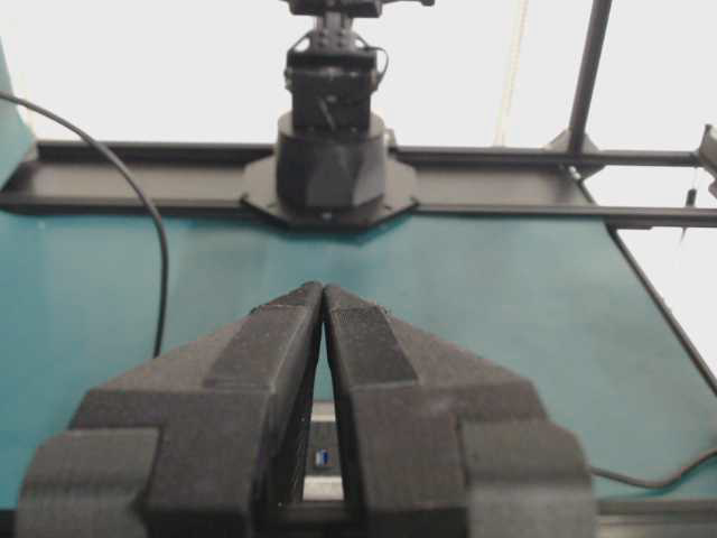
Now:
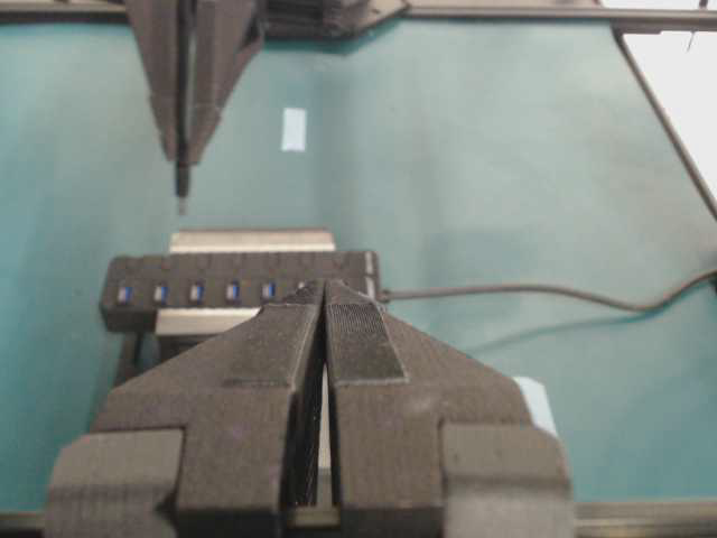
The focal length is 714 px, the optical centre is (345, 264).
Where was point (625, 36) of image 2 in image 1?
[619, 231]
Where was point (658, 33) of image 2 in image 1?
[649, 228]
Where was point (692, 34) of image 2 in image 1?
[684, 230]
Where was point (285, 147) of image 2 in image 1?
hidden
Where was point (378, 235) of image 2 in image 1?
hidden
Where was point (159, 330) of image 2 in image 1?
hidden
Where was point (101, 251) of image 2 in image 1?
hidden
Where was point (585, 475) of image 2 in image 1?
out of view
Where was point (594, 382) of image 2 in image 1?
out of view
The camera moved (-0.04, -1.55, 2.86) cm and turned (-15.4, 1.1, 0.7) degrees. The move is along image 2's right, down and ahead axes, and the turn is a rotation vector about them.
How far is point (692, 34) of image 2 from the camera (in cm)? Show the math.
Match in image 1: (684, 230)
Lens distortion: small
With the camera's turn undone = (684, 230) rotated by (15.4, -1.1, -0.7) degrees = (683, 27)
Disparity in x = 683 - 692 = -9 px, too small to triangulate
Depth by eye ~ 76.9 cm
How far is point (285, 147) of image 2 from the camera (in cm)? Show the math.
Match in image 1: hidden, so can't triangulate
Depth by eye ~ 61.5 cm
